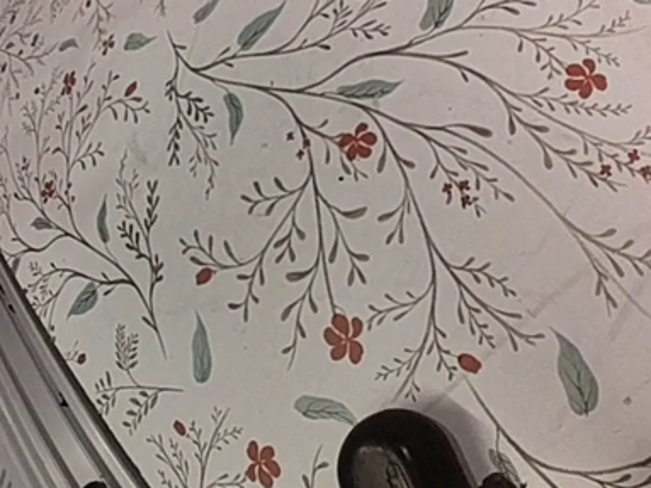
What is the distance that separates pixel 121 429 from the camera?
0.269 meters

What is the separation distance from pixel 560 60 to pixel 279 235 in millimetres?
126

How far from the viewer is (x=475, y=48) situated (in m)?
0.197

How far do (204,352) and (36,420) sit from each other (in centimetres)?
15.8

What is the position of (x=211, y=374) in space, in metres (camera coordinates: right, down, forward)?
(-0.048, 0.056, 0.241)

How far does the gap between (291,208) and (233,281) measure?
0.134 ft

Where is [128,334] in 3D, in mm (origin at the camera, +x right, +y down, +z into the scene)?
(-98, 46, 277)

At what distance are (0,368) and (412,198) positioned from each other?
12.37 inches

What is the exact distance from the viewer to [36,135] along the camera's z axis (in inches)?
14.76

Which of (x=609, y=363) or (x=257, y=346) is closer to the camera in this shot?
(x=609, y=363)

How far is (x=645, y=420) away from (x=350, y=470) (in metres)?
0.091

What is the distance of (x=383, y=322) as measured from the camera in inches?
7.90

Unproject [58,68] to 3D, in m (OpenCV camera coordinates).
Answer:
(-0.193, -0.126, 0.375)

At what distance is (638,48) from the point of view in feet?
0.534

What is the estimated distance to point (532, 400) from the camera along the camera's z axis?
0.167 m

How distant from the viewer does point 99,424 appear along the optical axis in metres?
0.281

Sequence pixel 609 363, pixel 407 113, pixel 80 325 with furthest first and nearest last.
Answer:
pixel 80 325 > pixel 407 113 > pixel 609 363

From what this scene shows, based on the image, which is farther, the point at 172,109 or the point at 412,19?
the point at 172,109

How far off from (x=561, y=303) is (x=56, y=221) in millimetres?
294

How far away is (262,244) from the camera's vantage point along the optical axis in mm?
237

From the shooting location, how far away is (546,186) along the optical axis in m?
0.176

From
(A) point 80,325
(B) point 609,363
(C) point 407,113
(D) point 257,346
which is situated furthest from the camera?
(A) point 80,325
